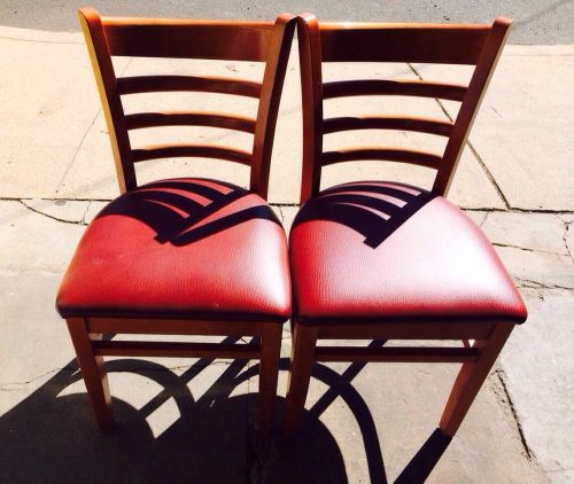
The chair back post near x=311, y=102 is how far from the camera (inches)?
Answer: Maybe 62.5 inches.
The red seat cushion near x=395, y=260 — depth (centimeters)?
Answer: It's roughly 149.5 centimeters from the lens.
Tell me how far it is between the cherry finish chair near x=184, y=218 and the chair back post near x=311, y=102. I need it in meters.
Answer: Estimated: 0.343 meters.
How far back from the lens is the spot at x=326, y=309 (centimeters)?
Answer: It's 142.3 centimeters away.
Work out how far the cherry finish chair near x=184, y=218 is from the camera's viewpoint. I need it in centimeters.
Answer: 157.1 centimeters from the camera.
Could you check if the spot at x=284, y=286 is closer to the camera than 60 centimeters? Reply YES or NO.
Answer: NO.
